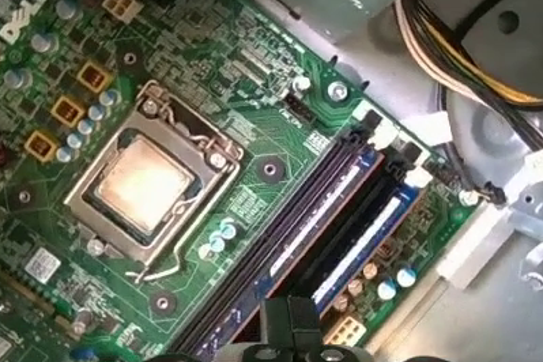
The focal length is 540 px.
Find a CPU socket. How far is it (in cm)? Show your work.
Pixel: (159, 174)
Opposite edges: (112, 246), (203, 117)
Apparent size = √((203 − 112)² + (246 − 117)²) = 158 px
Real size ≈ 6.7 cm
Depth = focal length × real size ÷ apparent size = 540 × 6.7 ÷ 158 = 22.9 cm
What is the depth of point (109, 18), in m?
0.224
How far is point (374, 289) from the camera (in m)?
0.228
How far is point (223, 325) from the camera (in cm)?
22.3
